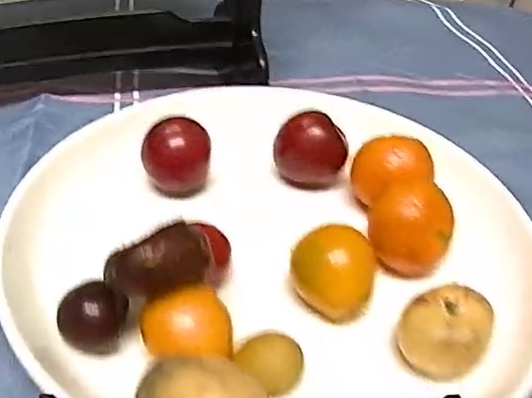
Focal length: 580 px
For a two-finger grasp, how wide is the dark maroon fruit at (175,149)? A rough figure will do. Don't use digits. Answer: Four centimetres.
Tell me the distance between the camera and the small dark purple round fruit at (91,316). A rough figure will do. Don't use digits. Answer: Twenty-two centimetres.
